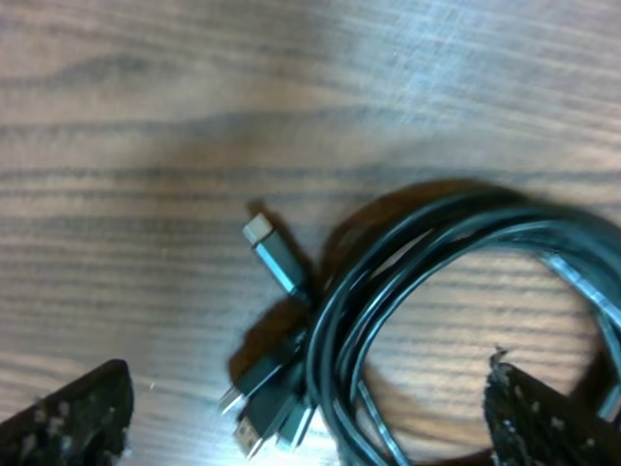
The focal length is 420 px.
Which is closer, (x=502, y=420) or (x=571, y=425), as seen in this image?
(x=571, y=425)

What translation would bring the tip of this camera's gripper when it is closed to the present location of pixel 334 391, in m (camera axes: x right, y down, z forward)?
(0.009, 0.023, 0.055)

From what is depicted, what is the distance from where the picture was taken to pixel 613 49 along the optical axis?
0.132 metres

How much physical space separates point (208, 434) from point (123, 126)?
0.130 meters

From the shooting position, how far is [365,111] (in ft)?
0.453

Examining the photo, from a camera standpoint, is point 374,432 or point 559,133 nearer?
point 559,133

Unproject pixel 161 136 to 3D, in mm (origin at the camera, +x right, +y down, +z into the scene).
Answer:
(-50, -32, 141)

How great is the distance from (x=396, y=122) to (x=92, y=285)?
0.412 ft

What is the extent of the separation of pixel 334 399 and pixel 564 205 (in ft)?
0.351

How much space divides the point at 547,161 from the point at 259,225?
3.99 inches

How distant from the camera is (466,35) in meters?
0.131

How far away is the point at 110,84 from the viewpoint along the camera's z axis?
5.35 inches

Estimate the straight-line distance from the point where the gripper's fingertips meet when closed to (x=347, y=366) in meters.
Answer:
0.056

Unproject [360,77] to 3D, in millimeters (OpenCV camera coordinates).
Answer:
(16, -50, 135)

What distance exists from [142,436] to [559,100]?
0.207m

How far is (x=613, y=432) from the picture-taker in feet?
0.208

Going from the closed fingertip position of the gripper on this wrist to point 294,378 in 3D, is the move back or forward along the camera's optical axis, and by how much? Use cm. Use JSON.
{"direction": "forward", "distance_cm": 6.1}

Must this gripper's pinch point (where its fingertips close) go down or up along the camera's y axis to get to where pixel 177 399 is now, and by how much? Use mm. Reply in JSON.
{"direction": "down", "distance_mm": 35}

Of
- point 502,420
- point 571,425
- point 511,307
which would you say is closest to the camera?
point 571,425

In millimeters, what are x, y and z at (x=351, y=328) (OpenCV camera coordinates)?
(14, 32, 141)

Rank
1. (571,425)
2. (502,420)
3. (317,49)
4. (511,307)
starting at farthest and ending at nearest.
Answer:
(511,307) → (317,49) → (502,420) → (571,425)

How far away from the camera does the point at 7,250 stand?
0.154 metres

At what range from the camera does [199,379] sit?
0.171 meters

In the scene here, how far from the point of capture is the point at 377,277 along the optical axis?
140 millimetres

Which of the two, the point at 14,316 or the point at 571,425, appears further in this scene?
the point at 14,316

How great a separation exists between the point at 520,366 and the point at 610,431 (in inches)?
4.47

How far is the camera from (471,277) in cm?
15.6
